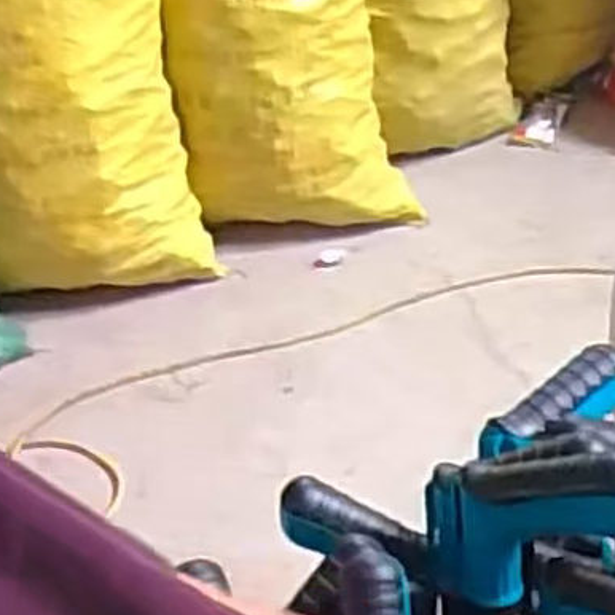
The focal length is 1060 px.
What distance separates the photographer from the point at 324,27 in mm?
1690

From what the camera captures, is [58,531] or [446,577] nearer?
[58,531]

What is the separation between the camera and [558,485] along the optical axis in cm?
54.9

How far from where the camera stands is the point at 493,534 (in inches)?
22.80

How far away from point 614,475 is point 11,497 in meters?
0.357

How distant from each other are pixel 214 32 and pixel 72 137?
0.918ft

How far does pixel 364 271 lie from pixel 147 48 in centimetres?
48.9

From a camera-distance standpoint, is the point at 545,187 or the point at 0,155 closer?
the point at 0,155

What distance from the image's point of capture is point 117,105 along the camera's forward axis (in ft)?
5.136

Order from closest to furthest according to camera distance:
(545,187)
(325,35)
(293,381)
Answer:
(293,381), (325,35), (545,187)

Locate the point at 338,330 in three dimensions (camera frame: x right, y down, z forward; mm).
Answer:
(48, 34, 1627)

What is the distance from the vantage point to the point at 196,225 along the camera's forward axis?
1740mm

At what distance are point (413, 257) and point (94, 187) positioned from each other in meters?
0.558

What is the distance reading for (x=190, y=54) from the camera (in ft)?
5.395

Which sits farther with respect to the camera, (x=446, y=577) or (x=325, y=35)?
(x=325, y=35)

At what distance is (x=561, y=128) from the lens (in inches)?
79.18

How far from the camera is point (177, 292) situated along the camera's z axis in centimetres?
175.3

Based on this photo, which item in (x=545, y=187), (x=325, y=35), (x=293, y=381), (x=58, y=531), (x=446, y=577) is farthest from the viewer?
(x=545, y=187)

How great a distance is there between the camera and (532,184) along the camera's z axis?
6.516 ft

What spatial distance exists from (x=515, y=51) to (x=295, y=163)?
66.4 cm

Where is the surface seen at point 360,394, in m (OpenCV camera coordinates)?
(0.077, 0.124, 1.540)

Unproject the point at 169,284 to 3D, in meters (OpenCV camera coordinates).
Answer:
(-0.223, -0.039, 1.739)

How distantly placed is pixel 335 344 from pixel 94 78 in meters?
0.525
